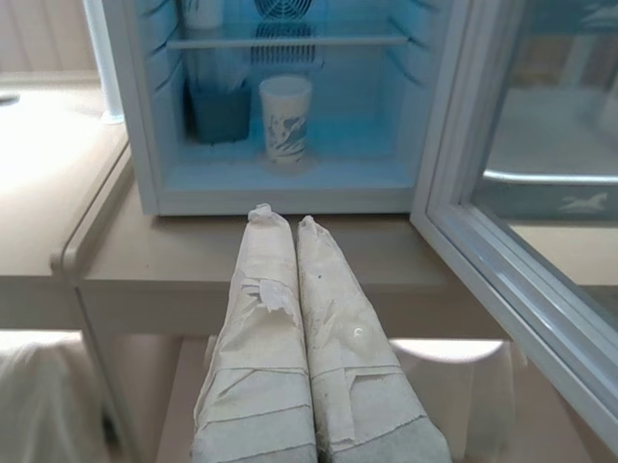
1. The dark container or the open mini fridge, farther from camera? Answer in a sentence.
Between the open mini fridge and the dark container, the one that lies farther from the camera is the dark container.
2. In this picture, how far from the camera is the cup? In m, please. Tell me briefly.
The camera is separated from the cup by 0.60m.
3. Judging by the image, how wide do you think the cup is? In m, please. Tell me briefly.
The true width of the cup is 0.06m.
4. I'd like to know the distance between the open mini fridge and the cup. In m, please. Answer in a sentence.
A string stretched from the open mini fridge to the cup would measure 0.18m.
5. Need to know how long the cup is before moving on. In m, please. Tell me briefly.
The longest measurement of the cup is around 0.11m.
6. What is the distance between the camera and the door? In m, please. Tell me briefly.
The range from the camera to the door is 0.46m.
